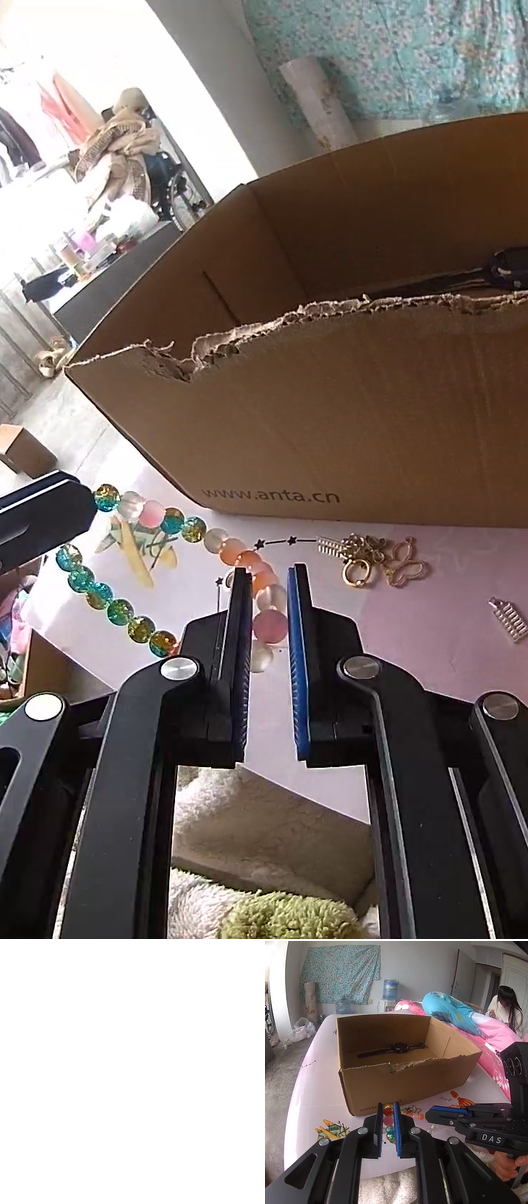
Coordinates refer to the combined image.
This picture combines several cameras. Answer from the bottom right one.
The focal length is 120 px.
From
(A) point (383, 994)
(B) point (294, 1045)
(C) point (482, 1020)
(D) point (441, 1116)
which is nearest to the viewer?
(D) point (441, 1116)

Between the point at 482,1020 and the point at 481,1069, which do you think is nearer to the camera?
the point at 481,1069

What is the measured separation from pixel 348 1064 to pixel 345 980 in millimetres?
2030

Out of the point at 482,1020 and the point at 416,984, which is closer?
the point at 482,1020

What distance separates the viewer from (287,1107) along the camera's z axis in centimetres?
59.6

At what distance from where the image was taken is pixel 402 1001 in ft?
3.158

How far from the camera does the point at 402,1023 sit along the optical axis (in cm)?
36.1

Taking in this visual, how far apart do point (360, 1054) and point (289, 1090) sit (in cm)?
83.4

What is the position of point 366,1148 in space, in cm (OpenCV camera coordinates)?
(-1.8, 4.8, 6.6)

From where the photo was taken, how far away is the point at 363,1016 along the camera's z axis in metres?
0.305

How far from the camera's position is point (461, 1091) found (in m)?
0.292

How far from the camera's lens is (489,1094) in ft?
0.953

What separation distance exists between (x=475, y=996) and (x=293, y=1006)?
381.1 cm

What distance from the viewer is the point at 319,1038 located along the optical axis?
1.315 ft

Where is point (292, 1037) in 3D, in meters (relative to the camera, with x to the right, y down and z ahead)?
(-1.354, -0.477, 1.159)

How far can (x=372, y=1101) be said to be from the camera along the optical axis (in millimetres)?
190

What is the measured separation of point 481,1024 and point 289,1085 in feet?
4.721
